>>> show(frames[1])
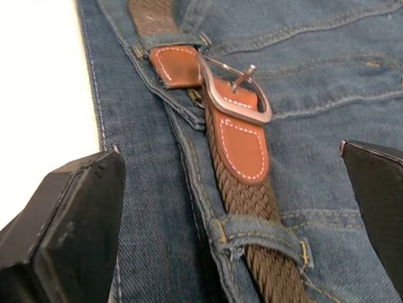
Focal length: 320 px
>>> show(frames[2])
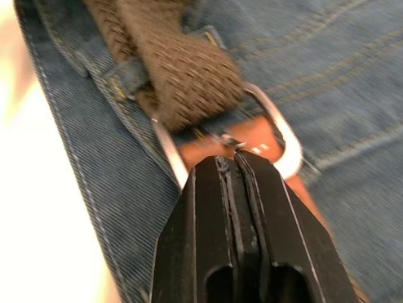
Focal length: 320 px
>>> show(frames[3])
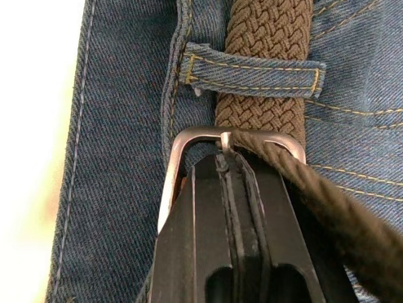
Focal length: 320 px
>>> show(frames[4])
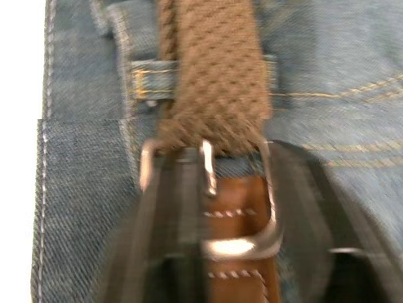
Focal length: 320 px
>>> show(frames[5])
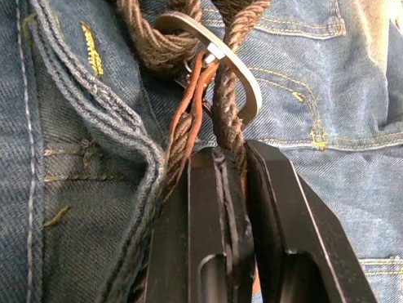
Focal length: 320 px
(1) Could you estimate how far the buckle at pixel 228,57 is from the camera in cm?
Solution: 9.5
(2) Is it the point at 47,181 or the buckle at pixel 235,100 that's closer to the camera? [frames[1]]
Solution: point at 47,181
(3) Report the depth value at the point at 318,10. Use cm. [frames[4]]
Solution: 13.4
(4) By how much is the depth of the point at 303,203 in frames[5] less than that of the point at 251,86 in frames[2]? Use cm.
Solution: 6.3
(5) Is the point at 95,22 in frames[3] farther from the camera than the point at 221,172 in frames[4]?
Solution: yep
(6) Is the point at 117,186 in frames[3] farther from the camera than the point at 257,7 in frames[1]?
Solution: nope
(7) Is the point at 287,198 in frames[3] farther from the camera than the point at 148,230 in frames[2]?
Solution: nope
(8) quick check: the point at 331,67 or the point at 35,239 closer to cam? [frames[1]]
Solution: point at 35,239
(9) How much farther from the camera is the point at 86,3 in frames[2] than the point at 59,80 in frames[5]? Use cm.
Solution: 4.3
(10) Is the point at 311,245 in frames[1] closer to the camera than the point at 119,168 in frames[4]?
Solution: nope
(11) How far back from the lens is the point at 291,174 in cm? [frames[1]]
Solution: 16.5
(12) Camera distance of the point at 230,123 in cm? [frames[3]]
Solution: 10.2
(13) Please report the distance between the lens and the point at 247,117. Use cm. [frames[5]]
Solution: 10.9
